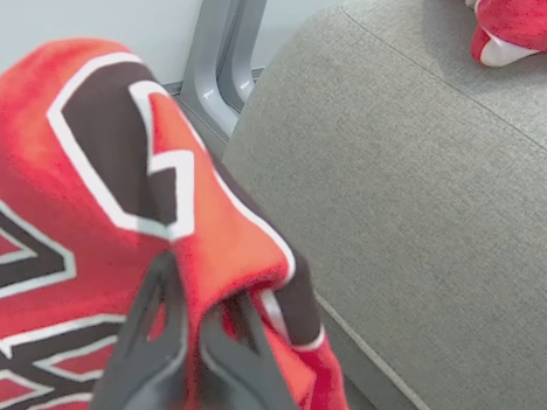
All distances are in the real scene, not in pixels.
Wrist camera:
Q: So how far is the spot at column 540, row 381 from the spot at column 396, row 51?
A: I get 25.6 cm.
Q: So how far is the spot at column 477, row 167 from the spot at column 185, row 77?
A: I get 47.6 cm.
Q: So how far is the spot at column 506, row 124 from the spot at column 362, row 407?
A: I get 32.1 cm.
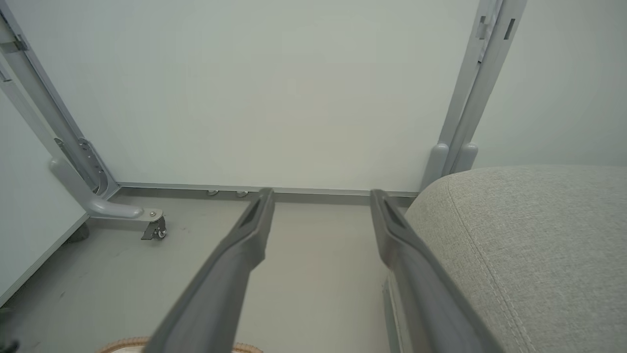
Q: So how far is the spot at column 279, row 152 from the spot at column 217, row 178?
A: I get 21.8 cm.
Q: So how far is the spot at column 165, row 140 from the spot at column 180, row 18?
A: I get 30.8 cm.
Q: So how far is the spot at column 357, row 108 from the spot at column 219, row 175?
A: I get 42.8 cm.
